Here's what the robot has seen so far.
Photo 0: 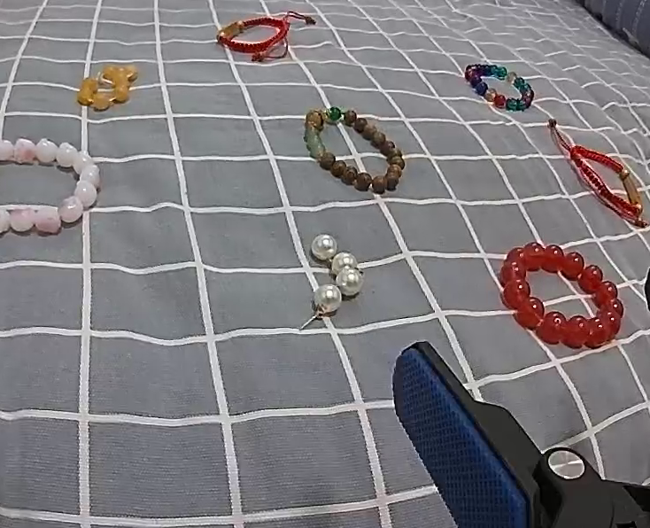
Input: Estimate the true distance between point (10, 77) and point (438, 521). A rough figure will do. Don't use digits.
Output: thirty-four centimetres
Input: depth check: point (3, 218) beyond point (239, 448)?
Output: yes
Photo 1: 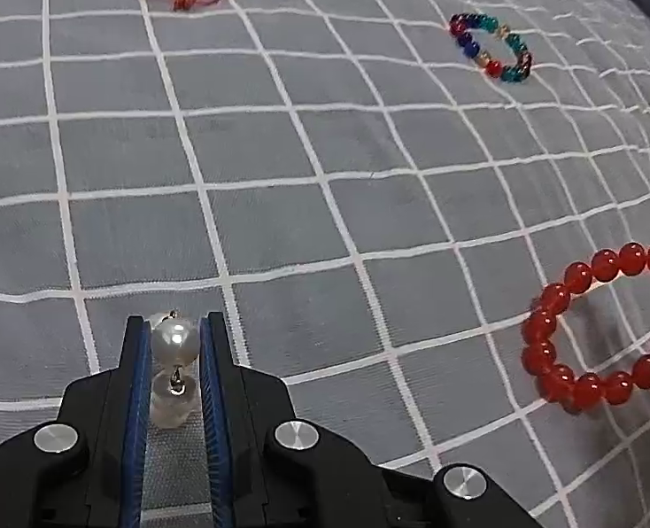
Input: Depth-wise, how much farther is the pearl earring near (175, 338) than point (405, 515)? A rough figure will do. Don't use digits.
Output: five centimetres
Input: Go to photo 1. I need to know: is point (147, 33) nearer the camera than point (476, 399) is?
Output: no
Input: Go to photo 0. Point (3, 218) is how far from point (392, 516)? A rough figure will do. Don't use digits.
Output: twenty centimetres
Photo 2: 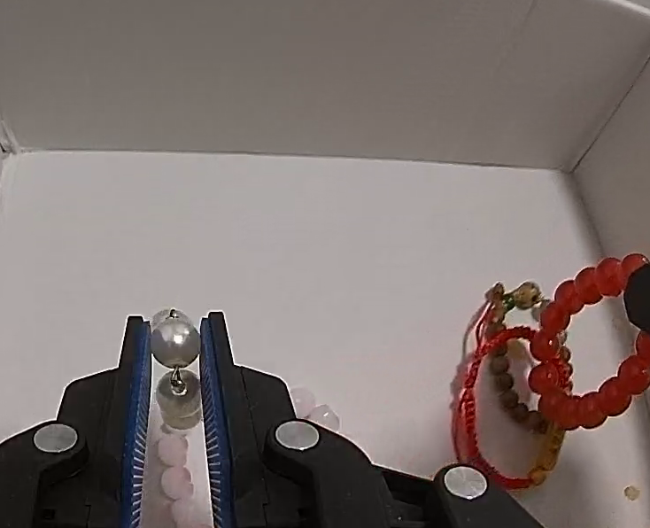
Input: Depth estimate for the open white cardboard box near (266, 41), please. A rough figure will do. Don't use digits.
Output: twenty centimetres
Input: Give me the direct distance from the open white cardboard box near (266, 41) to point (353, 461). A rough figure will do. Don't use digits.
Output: seventeen centimetres
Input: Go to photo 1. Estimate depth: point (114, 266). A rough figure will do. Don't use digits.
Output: seventeen centimetres
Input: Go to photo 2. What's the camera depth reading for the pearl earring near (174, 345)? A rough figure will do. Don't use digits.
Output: eleven centimetres
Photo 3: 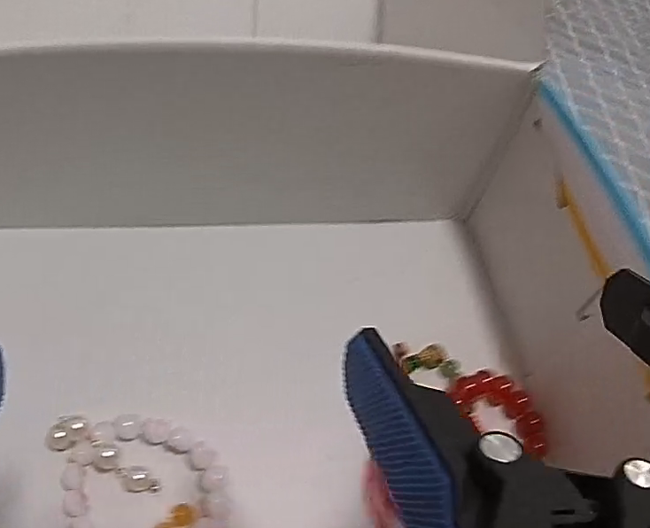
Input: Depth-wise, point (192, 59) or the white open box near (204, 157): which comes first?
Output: point (192, 59)
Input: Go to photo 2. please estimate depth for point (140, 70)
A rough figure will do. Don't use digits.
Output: twenty centimetres
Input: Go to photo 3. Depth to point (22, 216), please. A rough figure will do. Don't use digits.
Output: twenty-six centimetres
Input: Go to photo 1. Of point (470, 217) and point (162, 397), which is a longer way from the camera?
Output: point (470, 217)
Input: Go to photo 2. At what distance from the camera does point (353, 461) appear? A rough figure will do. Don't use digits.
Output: eight centimetres
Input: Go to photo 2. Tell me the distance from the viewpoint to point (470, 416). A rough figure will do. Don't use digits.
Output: twenty-two centimetres
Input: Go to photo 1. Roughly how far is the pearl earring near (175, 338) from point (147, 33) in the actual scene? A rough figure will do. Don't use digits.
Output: seventeen centimetres
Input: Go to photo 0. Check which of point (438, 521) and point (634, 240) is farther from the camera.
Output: point (634, 240)
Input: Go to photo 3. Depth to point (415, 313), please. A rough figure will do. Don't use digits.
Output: thirty centimetres
